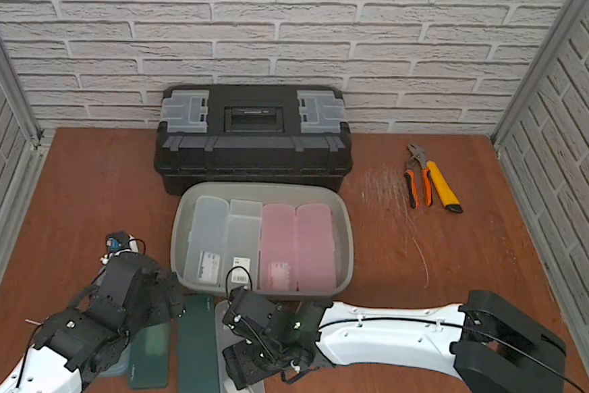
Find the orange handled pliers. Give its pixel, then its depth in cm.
(419, 158), 118.4 cm
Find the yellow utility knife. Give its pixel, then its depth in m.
(451, 202), 1.091 m
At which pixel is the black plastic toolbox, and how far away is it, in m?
(215, 134), 0.987 m
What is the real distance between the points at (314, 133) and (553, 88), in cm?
54.9
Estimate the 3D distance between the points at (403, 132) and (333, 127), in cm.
33.3
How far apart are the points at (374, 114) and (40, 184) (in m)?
0.83
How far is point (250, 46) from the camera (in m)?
1.08
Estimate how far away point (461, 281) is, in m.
0.99
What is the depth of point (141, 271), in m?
0.62
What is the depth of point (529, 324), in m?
0.50
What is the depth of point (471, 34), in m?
1.05
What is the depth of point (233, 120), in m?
1.01
